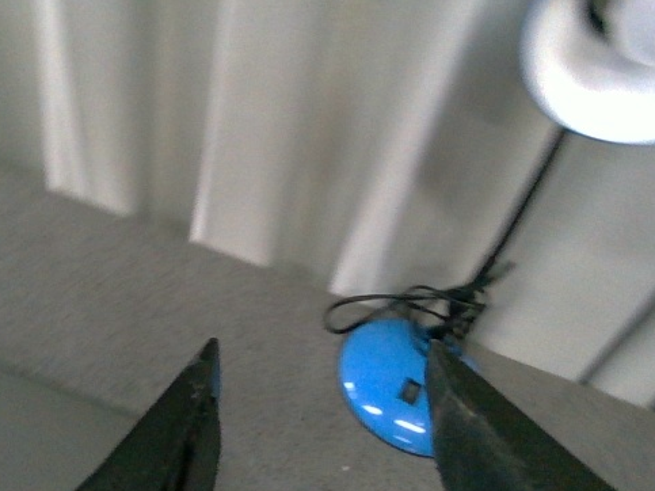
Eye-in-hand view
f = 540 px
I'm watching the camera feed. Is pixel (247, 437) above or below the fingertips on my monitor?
Below.

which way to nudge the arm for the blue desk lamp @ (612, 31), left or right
Right.

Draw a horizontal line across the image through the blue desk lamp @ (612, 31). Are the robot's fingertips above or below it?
Below.

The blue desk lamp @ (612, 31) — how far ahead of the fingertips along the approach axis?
7.7 inches.

